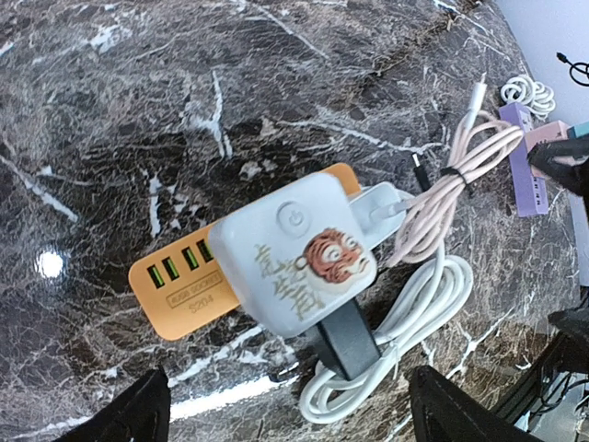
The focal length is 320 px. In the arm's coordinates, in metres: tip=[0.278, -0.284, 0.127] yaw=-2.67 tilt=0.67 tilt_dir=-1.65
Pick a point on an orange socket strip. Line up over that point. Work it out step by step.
Orange socket strip: at (182, 290)
Going straight down, the gripper lands at: (226, 327)
Error right in the picture: about -0.030 m
Error up in the picture: about 0.028 m
Picture right, in the arm's axes = (cos(yaw), sin(yaw)) = (cos(-2.67), sin(-2.67)) = (-0.891, -0.454)
Picture up, in the arm's axes = (-sin(yaw), cos(yaw)) = (0.454, -0.891)
Move = error right * picture right + error up * picture up = -0.030 * (-0.891, -0.454) + 0.028 * (0.454, -0.891) = (0.039, -0.011) m
Goal = tip + move = (0.278, -0.284) + (0.039, -0.011) = (0.317, -0.295) m
Length of the move = sqrt(0.039^2 + (-0.011)^2) = 0.041 m
Lined up before moving (within 0.02 m)? 0.041 >= 0.02, so no
